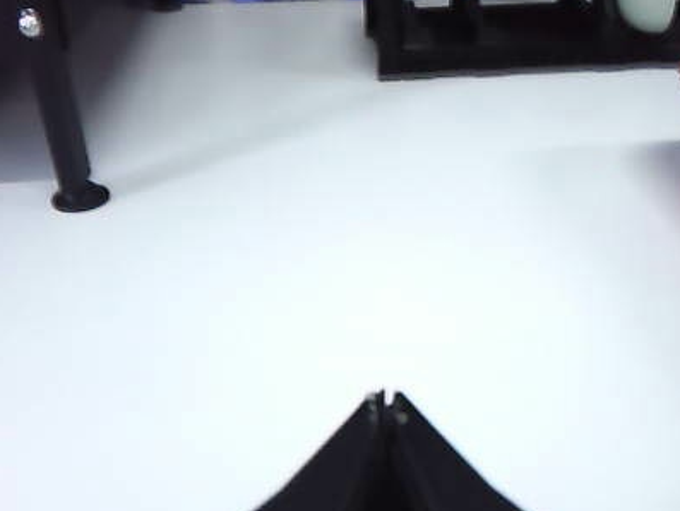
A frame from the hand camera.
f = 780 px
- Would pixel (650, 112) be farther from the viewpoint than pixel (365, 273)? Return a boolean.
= True
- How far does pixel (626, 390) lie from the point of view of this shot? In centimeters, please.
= 28.3
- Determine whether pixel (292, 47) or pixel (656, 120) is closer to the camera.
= pixel (656, 120)
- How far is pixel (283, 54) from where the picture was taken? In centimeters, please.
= 61.4
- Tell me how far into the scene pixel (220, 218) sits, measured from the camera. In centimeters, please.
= 39.6
